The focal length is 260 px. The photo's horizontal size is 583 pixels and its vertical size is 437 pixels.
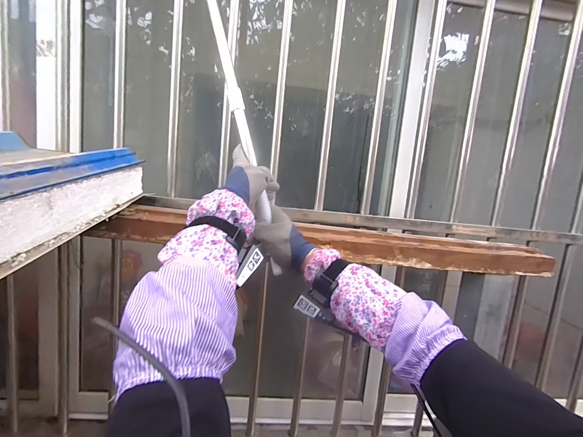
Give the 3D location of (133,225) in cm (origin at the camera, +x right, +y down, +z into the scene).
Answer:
(-30.0, 1.3, 50.3)

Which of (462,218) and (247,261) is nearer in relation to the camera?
(247,261)

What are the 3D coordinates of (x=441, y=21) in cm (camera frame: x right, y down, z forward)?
(36.7, -48.1, 63.9)

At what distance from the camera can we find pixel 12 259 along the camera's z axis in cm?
31.9

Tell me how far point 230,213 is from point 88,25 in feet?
2.429

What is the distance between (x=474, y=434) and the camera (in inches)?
10.68

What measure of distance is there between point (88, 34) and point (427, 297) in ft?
4.325

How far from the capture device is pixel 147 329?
8.77 inches

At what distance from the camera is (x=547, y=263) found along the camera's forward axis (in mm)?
627

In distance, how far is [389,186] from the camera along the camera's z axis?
30.76 inches

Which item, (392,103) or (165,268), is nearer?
(165,268)

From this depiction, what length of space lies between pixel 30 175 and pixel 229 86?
333mm

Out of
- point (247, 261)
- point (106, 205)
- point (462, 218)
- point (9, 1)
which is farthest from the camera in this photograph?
point (462, 218)

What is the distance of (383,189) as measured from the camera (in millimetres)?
799

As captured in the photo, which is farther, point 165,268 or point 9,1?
point 9,1

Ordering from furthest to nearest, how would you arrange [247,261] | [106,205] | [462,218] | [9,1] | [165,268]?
[462,218] → [9,1] → [106,205] → [247,261] → [165,268]

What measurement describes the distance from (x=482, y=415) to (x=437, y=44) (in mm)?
758

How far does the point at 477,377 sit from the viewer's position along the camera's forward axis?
0.286 metres

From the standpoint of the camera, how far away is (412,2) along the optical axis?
72.9 centimetres

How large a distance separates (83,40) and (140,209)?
497mm

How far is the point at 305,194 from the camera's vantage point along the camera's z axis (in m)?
0.778

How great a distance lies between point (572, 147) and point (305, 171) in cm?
77.1

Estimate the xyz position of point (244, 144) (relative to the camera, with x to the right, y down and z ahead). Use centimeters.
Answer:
(-8.8, -13.9, 49.4)
